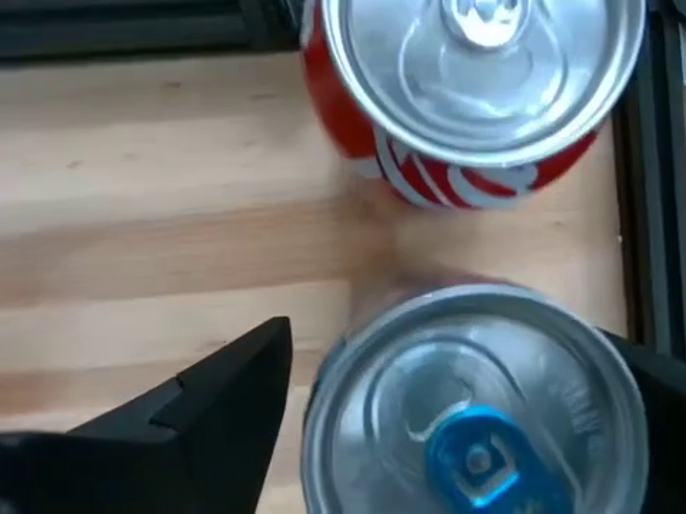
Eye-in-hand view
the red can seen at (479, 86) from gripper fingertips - 5.8 cm
